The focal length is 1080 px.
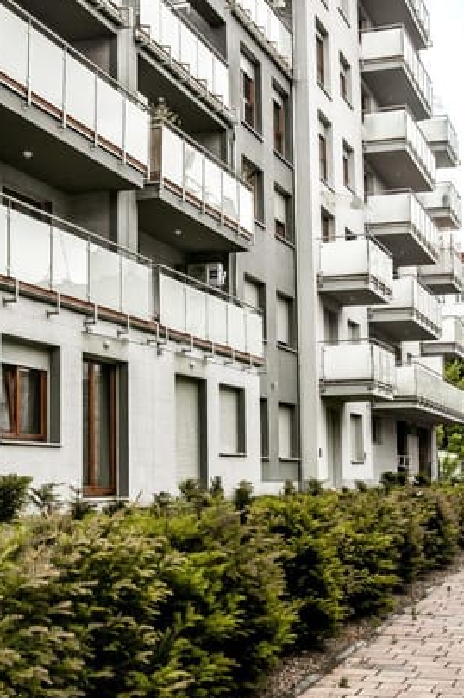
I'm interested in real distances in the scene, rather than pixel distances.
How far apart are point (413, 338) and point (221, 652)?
32.4 metres

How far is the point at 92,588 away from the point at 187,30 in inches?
699

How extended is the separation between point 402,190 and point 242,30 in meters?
12.1

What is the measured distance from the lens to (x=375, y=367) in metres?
28.0

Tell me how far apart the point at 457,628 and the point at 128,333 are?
8795 mm

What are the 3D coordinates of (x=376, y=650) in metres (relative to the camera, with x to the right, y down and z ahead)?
(1.17, 2.44, 8.67)

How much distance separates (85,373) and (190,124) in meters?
8.67

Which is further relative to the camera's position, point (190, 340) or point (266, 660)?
point (190, 340)

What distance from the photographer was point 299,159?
28380 mm

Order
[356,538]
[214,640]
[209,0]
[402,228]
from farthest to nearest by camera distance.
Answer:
1. [402,228]
2. [209,0]
3. [356,538]
4. [214,640]

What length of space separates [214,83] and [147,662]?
18791 millimetres

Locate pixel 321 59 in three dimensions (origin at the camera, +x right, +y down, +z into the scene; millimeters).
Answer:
(2536, -8202, 30655)

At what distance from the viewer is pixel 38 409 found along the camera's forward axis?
15.1m

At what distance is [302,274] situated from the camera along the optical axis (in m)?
28.1

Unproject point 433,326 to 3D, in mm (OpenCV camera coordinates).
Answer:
(6764, -748, 36213)

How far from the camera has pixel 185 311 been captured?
19644 millimetres

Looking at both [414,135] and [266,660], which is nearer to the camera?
[266,660]

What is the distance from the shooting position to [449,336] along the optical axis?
136ft

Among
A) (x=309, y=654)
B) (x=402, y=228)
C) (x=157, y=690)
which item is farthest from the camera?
(x=402, y=228)

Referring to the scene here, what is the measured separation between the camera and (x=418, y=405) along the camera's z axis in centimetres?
3202

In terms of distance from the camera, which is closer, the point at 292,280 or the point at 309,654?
the point at 309,654

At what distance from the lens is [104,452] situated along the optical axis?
56.6 feet

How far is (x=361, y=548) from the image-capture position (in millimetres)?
9946
